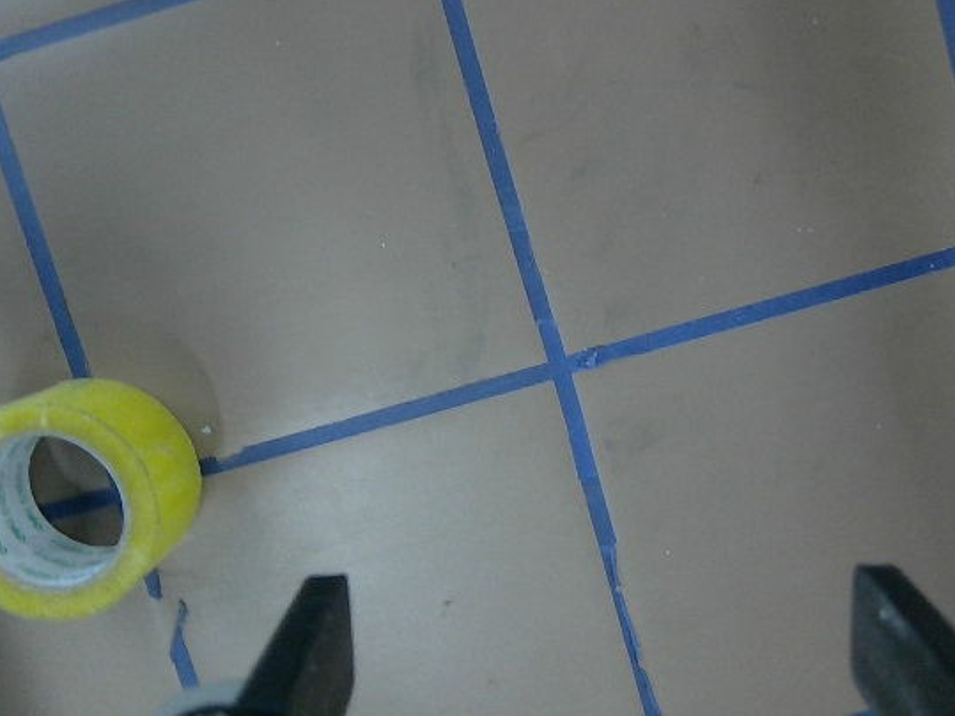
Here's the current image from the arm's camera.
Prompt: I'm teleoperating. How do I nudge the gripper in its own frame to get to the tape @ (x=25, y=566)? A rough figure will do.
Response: You'd move 273 millimeters to the left, 106 millimeters down and 248 millimeters forward.

